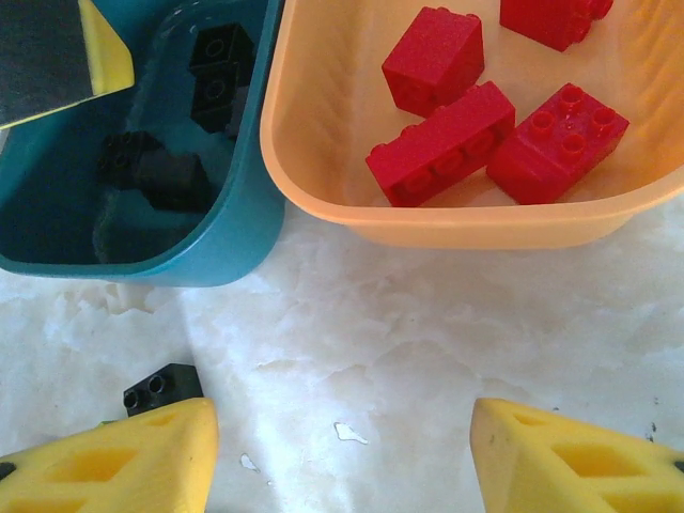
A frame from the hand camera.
Of the orange container @ column 321, row 140 and the spot at column 64, row 153, the shallower in depth is the orange container @ column 321, row 140.
Of the spot at column 352, row 297 and the spot at column 496, row 445, the shallower in depth is the spot at column 496, row 445.
Seen from the camera, the black brick @ column 161, row 387 lies at a depth of 202 mm.
The camera is separated from the spot at column 538, row 100 by 203 mm.
The straight-line distance between the spot at column 420, row 97 and the black brick @ column 161, row 387 is 189 mm.
The spot at column 420, row 97 appears at a camera distance of 207 mm.
